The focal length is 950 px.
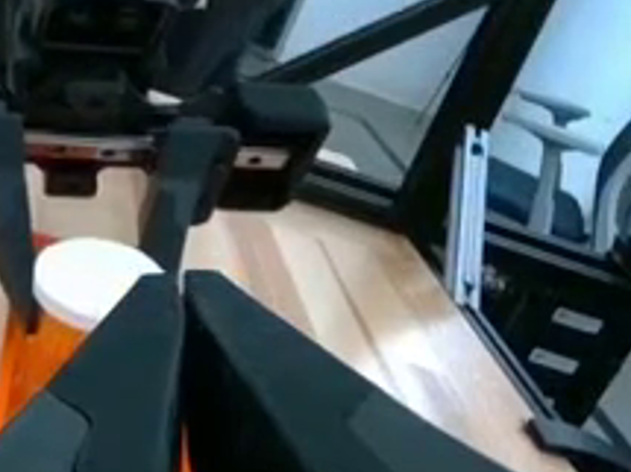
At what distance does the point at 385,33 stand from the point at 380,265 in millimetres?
182

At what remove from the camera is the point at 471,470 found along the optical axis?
0.066m

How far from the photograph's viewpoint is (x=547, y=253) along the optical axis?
0.906m

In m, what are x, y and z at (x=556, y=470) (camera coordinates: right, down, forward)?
(0.128, 0.129, 0.582)

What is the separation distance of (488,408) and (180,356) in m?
0.548

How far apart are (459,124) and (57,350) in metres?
0.562

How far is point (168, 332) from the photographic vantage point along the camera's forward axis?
0.287ft

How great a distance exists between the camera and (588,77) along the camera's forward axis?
3.801m

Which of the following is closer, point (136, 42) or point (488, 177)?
point (136, 42)

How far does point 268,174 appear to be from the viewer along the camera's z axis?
39.8cm

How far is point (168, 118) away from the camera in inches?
14.32

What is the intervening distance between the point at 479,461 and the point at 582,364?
35.37 inches

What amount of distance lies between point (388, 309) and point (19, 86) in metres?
0.400

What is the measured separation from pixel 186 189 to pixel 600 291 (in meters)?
0.644

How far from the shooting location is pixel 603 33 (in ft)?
12.410

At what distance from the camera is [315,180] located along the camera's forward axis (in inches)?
32.99

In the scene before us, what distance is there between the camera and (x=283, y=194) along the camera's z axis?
409 mm

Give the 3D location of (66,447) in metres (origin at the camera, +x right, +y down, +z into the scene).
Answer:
(-0.017, 0.015, 0.065)

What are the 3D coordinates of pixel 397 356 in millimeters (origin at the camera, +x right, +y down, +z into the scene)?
(47, 74, 627)
